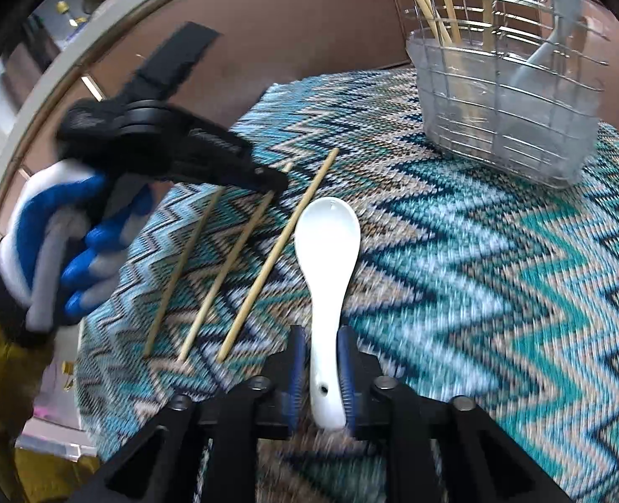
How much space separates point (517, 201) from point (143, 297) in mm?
331

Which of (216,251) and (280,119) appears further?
(280,119)

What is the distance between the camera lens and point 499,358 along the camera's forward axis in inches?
3.67

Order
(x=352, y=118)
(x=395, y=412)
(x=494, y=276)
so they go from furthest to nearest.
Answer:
1. (x=352, y=118)
2. (x=494, y=276)
3. (x=395, y=412)

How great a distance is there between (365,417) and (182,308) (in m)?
0.173

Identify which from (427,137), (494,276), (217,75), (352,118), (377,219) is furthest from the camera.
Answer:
(217,75)

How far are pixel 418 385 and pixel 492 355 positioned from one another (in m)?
0.041

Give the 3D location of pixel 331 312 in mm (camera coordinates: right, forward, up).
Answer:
(12, 137, -33)

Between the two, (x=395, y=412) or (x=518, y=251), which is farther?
(x=518, y=251)

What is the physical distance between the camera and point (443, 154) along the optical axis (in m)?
0.180

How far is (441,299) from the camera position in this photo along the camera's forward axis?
123mm

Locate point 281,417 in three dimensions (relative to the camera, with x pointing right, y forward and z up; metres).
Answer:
(-0.009, 0.064, -0.048)

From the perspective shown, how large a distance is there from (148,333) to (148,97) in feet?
0.614

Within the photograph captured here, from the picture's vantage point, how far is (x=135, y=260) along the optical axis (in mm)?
264

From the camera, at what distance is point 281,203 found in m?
0.209

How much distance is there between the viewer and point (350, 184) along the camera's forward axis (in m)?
0.193

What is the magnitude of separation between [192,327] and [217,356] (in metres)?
0.035

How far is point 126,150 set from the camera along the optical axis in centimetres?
9.6

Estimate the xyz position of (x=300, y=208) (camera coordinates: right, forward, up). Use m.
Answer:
(-0.007, 0.190, 0.032)

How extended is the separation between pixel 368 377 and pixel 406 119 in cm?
23.7

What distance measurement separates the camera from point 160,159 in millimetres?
113

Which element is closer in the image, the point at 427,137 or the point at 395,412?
the point at 395,412

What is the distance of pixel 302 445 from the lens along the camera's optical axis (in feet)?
0.342
